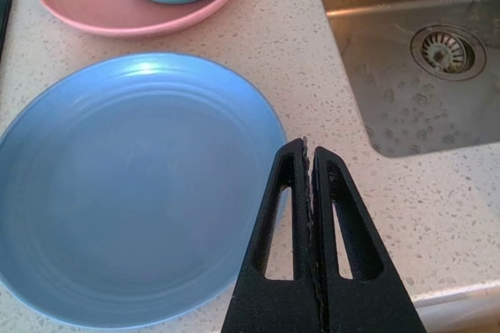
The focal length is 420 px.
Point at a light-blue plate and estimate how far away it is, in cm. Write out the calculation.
Pixel: (125, 176)
Edge pixels: (74, 324), (172, 54)
Apparent size = √((172 − 74)² + (324 − 54)²) = 287 px
Physical size ≈ 20.3 cm
Distance from the camera = focal length × physical size ÷ apparent size = 420 × 20.3 ÷ 287 = 29.7 cm
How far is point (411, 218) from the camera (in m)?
0.289
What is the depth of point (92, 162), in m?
0.306
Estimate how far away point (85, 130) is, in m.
0.316
